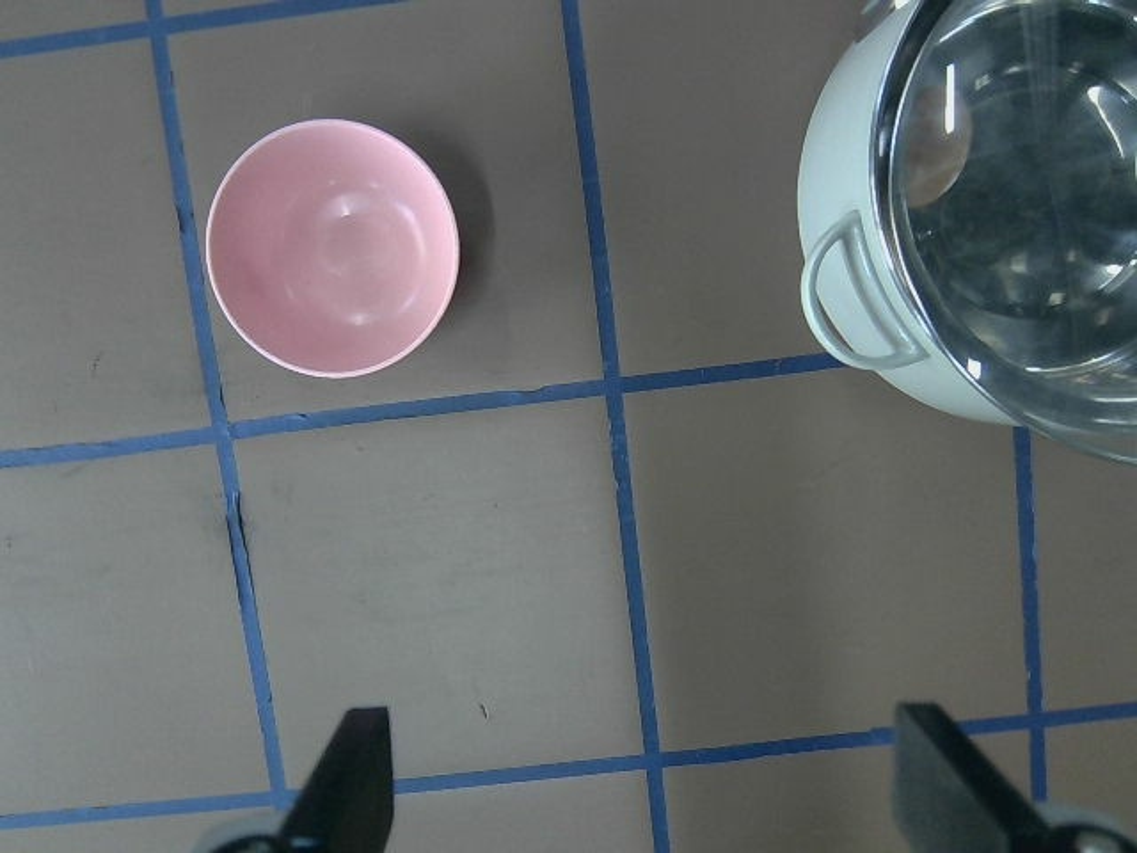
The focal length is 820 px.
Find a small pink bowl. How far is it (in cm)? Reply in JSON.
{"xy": [329, 231], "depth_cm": 47.9}
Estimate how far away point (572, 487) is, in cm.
50.0
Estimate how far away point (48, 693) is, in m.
0.523
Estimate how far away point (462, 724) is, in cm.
51.8
